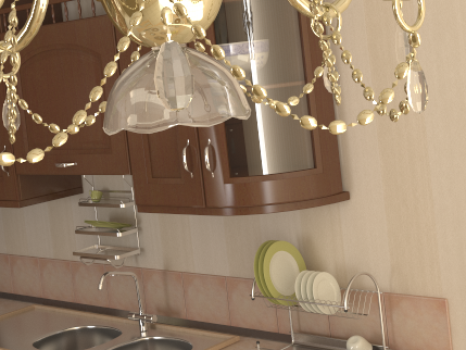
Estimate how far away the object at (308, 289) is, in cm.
280.1
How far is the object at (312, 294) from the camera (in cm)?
278.6
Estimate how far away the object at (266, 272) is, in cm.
288.5
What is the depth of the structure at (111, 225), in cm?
350.8
